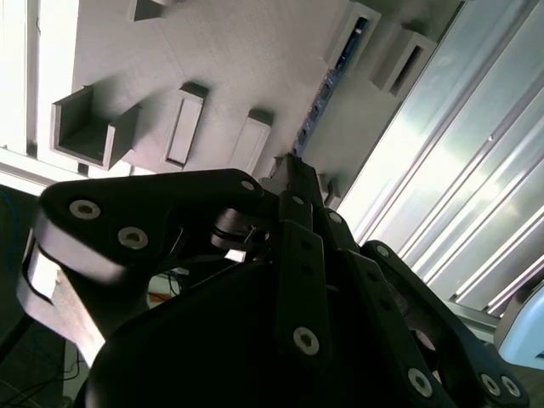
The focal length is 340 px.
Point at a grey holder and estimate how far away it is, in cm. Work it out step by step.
Pixel: (86, 138)
Endpoints: (52, 111), (131, 143)
Apparent size = sqrt((131 - 52)^2 + (143 - 111)^2) = 85 px
Real size ≈ 5.2 cm
Depth = focal length * real size / apparent size = 340 * 5.2 / 85 = 20.8 cm
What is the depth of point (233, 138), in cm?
24.2
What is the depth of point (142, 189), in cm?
9.2
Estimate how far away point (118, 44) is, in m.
0.211
